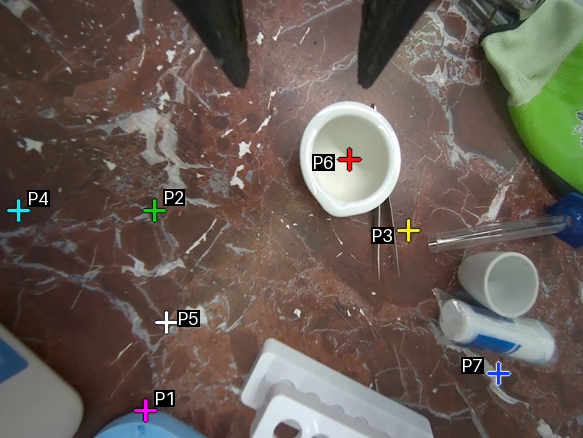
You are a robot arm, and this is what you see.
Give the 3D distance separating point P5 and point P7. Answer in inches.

11.3 in

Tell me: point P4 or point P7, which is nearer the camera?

Point P4

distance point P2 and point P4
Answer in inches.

3.4 in

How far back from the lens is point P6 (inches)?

7.3 in

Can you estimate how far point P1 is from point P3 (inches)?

9.3 in

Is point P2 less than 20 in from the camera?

Yep

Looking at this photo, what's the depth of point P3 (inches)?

8.1 in

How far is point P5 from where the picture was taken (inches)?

7.5 in

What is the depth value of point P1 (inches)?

7.2 in

